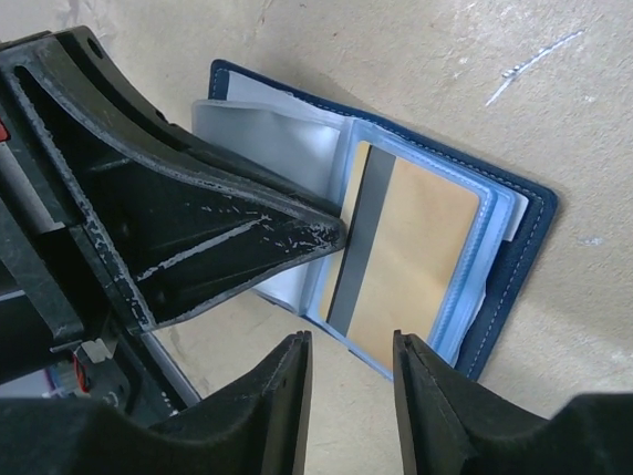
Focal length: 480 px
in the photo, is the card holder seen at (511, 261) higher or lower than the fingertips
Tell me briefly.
In the photo, the card holder seen at (511, 261) appears higher than the fingertips.

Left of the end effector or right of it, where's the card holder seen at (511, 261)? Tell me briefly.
To grasp the card holder seen at (511, 261), the jaws have to slide right.

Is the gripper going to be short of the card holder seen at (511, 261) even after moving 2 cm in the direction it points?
yes

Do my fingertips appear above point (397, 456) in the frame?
Yes.

